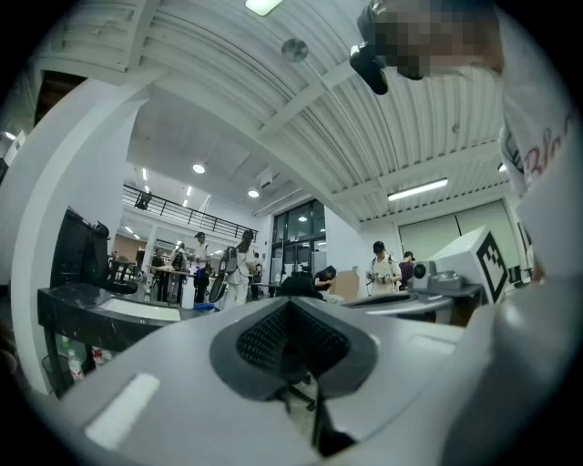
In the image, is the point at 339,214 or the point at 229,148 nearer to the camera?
the point at 339,214

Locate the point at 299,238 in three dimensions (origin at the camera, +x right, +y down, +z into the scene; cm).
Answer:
(33.2, 25.1, 584.2)

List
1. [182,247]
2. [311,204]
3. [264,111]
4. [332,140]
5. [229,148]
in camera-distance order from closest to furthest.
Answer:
[264,111] < [332,140] < [182,247] < [229,148] < [311,204]

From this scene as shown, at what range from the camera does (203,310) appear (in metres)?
0.725

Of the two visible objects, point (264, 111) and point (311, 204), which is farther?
point (311, 204)

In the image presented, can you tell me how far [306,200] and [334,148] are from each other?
4.187 meters

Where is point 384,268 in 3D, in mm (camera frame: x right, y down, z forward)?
(1315, 507, 1692)

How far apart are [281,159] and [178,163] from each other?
19.879 feet

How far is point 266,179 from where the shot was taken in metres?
5.152

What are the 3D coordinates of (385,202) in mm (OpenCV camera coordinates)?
(2222, -701, 2840)

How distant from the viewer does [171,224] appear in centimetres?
436.3

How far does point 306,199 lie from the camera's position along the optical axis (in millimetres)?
5772

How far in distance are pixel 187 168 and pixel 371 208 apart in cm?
728.4

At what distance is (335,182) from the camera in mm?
2377

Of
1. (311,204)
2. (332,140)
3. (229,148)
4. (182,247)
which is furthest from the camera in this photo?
(311,204)

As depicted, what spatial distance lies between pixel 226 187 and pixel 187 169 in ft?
6.583

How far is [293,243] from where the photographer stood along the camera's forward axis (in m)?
6.045

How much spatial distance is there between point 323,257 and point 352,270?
136.5cm

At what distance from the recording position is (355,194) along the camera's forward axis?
2404 mm

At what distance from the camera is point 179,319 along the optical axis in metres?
0.494

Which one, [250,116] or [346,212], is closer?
[250,116]

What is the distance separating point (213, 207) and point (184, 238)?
1.944 m

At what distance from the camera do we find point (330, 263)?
169.53 inches
